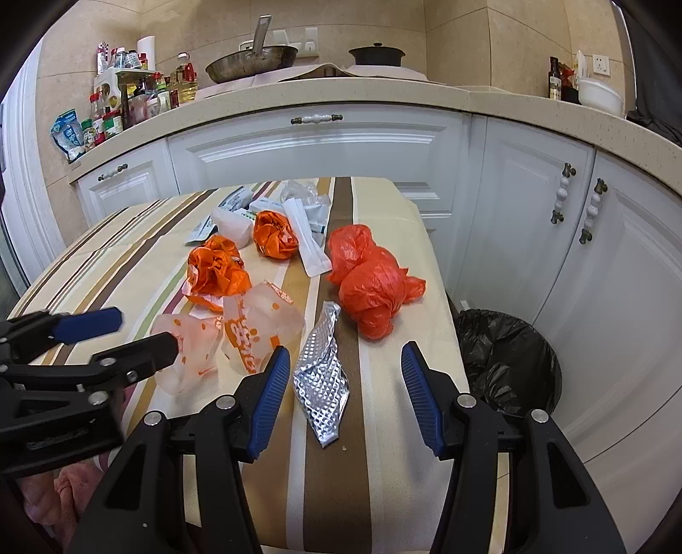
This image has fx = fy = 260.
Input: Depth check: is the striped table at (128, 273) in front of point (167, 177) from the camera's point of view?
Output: yes
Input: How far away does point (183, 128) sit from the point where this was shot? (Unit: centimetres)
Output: I'd estimate 46.4 cm.
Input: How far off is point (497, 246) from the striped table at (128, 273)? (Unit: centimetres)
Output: About 74.7 cm, straight-line.
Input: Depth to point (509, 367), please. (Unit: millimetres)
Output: 453 mm, roughly.
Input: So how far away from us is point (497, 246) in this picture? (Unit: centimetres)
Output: Close to 58.1 cm.
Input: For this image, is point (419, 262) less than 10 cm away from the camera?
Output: no
